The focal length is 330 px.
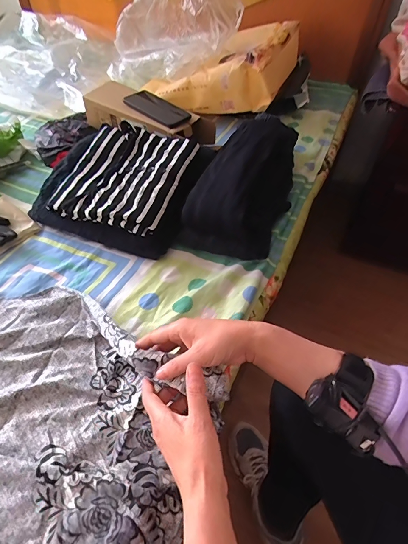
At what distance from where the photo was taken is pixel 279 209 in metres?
0.673

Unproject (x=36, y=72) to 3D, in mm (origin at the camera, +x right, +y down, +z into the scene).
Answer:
(-560, -667, 1102)

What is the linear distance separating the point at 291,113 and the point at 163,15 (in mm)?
440

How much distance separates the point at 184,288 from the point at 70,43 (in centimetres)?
106.2

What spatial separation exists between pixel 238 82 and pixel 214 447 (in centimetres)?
83.5

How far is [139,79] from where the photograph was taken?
1.095 m

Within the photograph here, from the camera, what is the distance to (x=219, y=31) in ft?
2.746

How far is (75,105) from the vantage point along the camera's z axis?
40.09 inches

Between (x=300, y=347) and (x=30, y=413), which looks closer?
(x=300, y=347)

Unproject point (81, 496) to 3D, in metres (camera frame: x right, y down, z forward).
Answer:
(-0.137, 0.250, 0.367)

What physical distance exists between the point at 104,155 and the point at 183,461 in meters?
0.588

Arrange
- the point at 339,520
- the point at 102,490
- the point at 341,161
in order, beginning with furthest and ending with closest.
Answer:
the point at 341,161 > the point at 339,520 > the point at 102,490

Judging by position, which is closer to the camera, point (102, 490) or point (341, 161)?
point (102, 490)

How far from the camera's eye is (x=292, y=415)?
45.4cm

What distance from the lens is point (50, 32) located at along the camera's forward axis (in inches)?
47.01

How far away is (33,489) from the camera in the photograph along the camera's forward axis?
1.203ft

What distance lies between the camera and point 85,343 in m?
0.490

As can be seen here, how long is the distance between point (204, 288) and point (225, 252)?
9.8cm

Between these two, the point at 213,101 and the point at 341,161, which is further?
the point at 341,161

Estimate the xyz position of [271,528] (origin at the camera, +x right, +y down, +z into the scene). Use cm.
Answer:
(13.0, 49.5, 63.5)

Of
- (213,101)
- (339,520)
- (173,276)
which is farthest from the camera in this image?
(213,101)

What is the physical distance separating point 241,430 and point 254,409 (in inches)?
2.91

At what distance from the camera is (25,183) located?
2.547 ft
